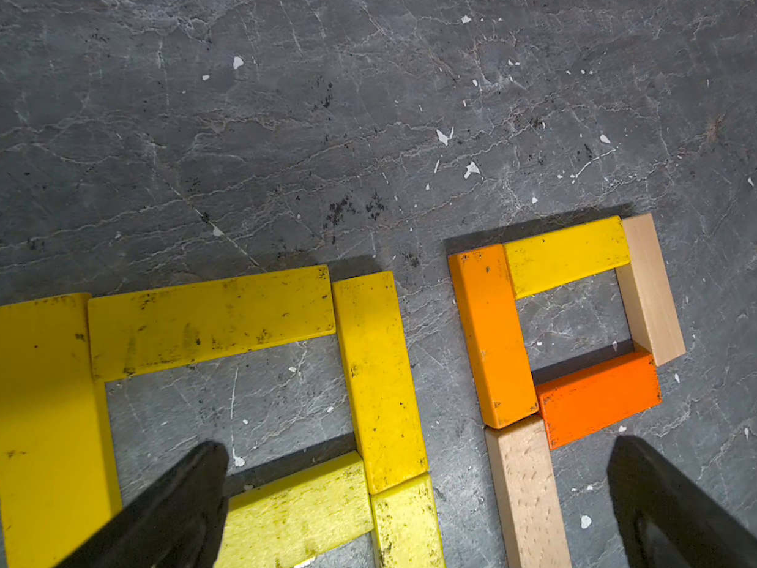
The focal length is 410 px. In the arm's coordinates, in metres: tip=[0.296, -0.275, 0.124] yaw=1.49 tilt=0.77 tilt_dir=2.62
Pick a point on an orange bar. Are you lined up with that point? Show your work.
Orange bar: at (607, 391)
Going straight down, the gripper lands at: (331, 401)
Error right in the image ≈ 0.158 m
Error up in the image ≈ -0.001 m
Image right, in the arm's axes = (cos(yaw), sin(yaw)) = (cos(1.49), sin(1.49)) = (0.081, 0.997)
Image up, in the arm's axes = (-sin(yaw), cos(yaw)) = (-0.997, 0.081)
Move = error right × image right + error up × image up = 0.158 × (0.081, 0.997) + (-0.001) × (-0.997, 0.081) = (0.014, 0.157) m
Goal = tip + move = (0.296, -0.275) + (0.014, 0.157) = (0.310, -0.118) m
Distance to move = √(0.014² + 0.157²) = 0.158 m
Lined up (within 0.02 m)? 0.158 ≥ 0.02, so no
